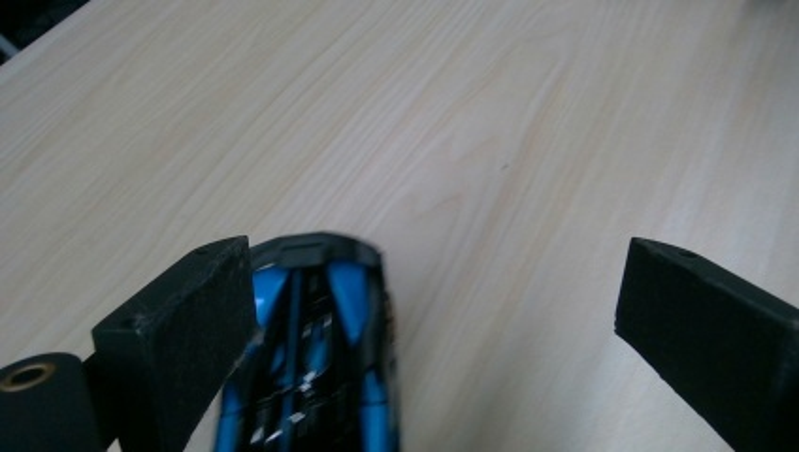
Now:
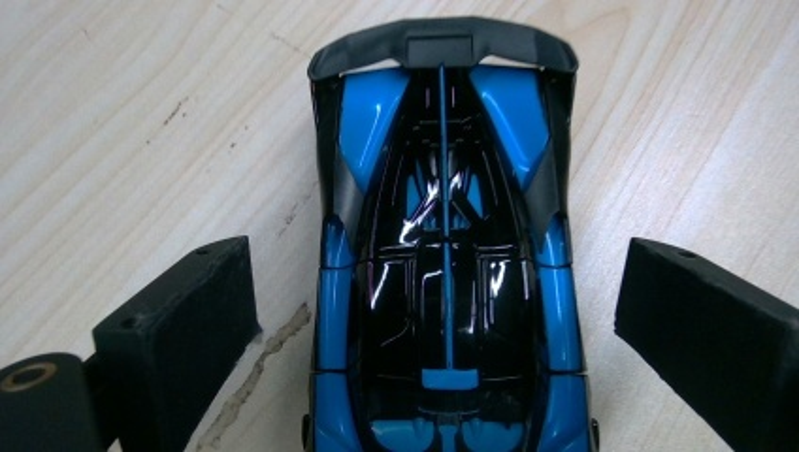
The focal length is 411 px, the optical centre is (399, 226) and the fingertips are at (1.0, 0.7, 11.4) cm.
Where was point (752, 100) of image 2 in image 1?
[544, 264]
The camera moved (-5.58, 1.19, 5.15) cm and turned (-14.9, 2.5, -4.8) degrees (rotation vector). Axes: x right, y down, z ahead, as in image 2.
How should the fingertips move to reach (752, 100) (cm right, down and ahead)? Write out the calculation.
Same point in image 1: (544, 264)
Lens distortion: small
With the camera's turn undone = (544, 264) rotated by (14.9, -2.5, 4.8) degrees = (526, 168)
Parallax in x = 526 - 752 = -226 px
Pixels from centre = 526 - 399 = 127 px
Depth = (focal length · move right - pixels from centre · move ahead) / parallax = (411 · (-5.58) - 127 · 5.15) / (-226) = (-2293.38 - 654.05) / (-226) = -2947.43 / (-226) = 13.0 cm
Right of the camera = (x - centre x) · depth / focal length = (752 - 399) · 13.0 / 411 = 11.2 cm
Down from the camera = (y - centre y) · depth / focal length = (100 - 226) · 13.0 / 411 = -4.0 cm
Offset = (right, down, depth) - fingertips = (11.2, -4.0, 13.0) - (1.0, 0.7, 11.4) = (10.2, -4.7, 1.6) cm
Is that point where the fingertips would close? no
